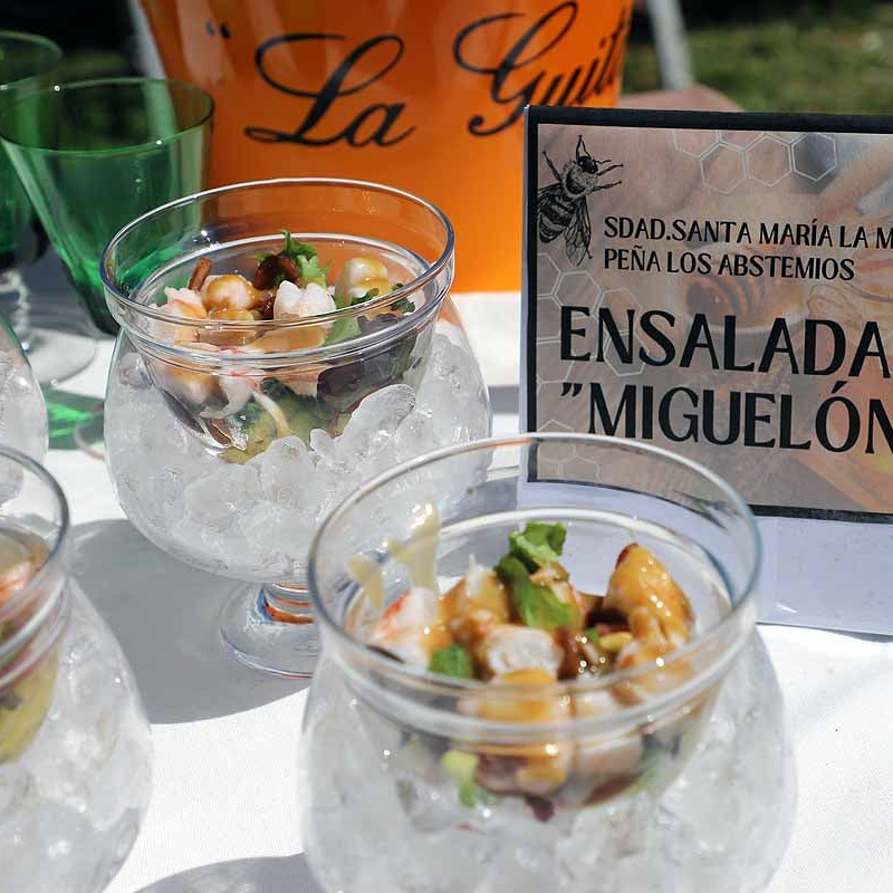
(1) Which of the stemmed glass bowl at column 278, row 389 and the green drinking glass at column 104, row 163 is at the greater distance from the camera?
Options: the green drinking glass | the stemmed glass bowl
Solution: the green drinking glass
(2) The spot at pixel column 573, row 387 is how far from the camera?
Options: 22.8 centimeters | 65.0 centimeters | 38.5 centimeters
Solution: 65.0 centimeters
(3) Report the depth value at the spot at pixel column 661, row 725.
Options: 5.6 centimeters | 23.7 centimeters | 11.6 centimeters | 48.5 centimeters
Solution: 48.5 centimeters
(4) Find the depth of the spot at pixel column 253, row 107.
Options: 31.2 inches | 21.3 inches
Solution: 31.2 inches
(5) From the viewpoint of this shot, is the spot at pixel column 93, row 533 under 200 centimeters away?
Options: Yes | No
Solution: Yes
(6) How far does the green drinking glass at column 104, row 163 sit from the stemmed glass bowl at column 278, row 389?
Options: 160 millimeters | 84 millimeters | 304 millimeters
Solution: 160 millimeters
